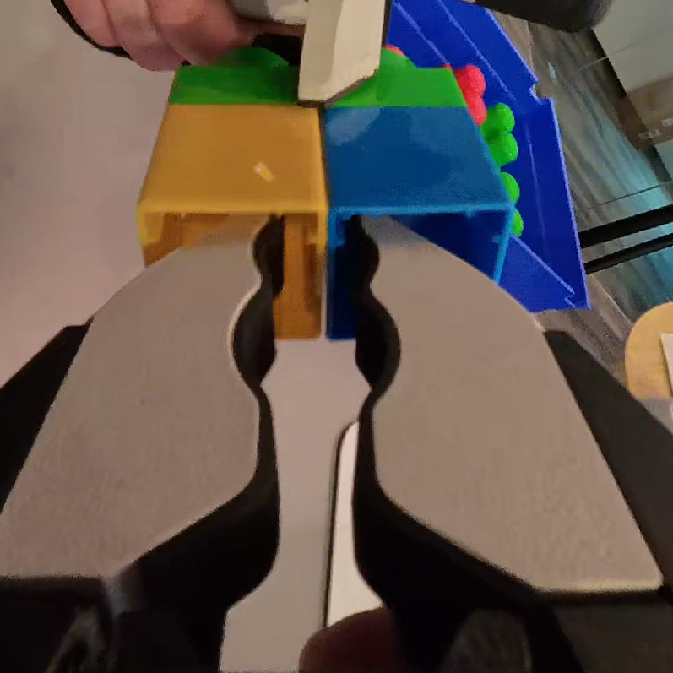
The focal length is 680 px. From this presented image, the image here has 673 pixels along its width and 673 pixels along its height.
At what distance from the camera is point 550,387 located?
0.291 ft

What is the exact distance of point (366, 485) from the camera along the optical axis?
0.250 ft

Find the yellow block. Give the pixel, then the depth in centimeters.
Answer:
(233, 168), 11.5 centimeters

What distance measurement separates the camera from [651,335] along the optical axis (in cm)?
36.7

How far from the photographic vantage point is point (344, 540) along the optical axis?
1.261 feet

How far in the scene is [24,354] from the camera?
25.7 centimetres

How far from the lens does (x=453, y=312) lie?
0.327ft
